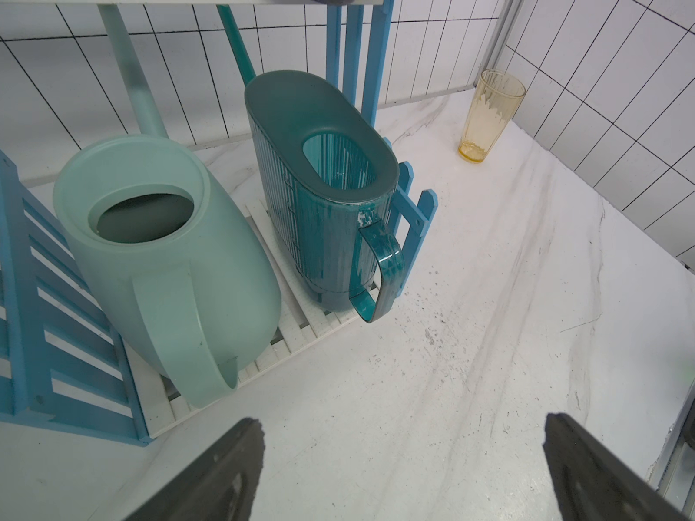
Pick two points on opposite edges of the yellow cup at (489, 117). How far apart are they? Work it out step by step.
Actual size ~ 7.0 cm
Edges: (468, 110), (507, 123)
Apparent size = sqrt((507 - 468)**2 + (123 - 110)**2) = 41 px
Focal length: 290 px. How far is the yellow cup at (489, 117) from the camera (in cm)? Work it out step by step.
Distance = focal length * actual size / apparent size = 290 * 7.0 / 41 = 49.5 cm
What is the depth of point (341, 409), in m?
0.308
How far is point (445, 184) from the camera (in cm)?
53.6
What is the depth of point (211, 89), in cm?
42.7
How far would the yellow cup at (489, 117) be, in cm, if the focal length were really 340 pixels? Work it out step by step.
Distance = focal length * actual size / apparent size = 340 * 7.0 / 41 = 58.0 cm
